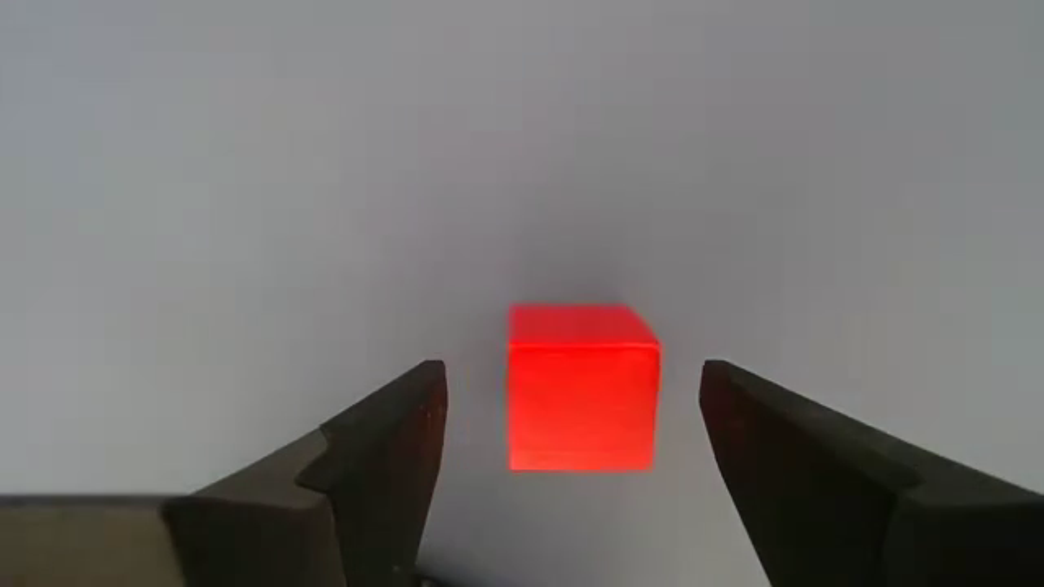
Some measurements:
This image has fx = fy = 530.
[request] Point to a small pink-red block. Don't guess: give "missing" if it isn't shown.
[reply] (583,388)
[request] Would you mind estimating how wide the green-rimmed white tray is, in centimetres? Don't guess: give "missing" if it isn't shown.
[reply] missing
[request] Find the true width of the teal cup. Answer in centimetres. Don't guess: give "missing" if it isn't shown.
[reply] missing
